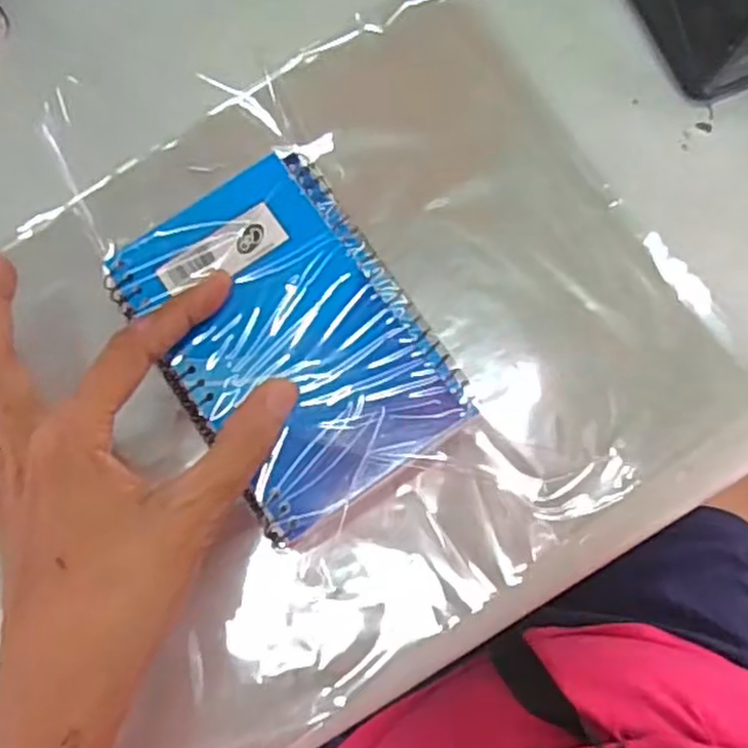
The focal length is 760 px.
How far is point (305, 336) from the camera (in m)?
0.289
